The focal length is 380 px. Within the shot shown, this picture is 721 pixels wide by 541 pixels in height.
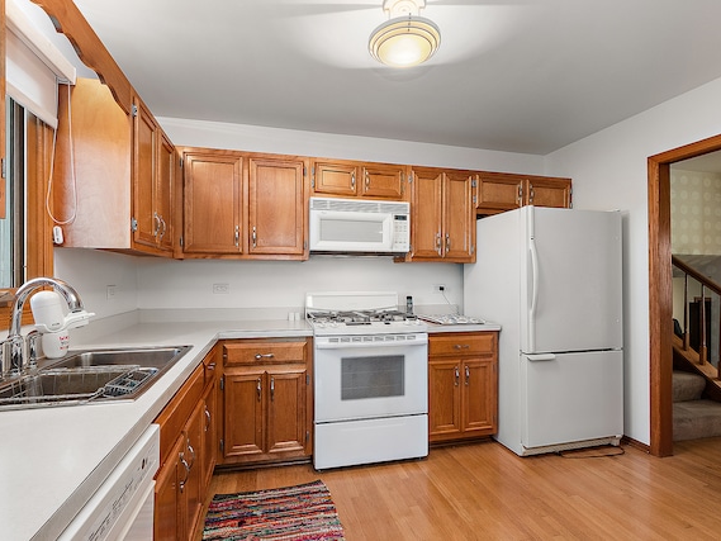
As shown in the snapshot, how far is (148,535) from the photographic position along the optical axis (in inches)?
40.7

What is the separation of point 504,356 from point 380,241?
1272mm

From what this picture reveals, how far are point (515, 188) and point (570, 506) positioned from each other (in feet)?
7.64

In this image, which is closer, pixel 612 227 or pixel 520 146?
pixel 612 227

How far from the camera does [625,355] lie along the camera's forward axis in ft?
9.61

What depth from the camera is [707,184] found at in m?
4.31

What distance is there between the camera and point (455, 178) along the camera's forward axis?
3114mm

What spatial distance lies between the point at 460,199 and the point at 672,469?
7.69 ft

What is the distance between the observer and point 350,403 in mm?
2500

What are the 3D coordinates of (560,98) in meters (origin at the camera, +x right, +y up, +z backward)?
(1.37, 1.18, -2.59)

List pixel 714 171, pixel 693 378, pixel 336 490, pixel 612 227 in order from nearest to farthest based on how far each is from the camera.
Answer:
pixel 336 490 → pixel 612 227 → pixel 693 378 → pixel 714 171

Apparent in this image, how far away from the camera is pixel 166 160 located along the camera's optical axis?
237cm

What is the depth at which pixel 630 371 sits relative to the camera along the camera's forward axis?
9.50 feet

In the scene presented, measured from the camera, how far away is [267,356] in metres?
2.45

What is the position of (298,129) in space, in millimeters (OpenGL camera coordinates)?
(-523, 1183, -3167)

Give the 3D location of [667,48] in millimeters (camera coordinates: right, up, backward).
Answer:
(1641, 1188, -2035)

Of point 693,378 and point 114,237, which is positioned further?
point 693,378

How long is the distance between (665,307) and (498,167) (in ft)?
5.91

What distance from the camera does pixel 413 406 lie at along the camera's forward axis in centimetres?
260

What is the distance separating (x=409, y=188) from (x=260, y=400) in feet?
6.29

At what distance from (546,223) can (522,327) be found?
0.75m

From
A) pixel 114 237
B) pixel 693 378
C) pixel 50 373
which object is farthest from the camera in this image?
pixel 693 378

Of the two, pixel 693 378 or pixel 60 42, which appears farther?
pixel 693 378
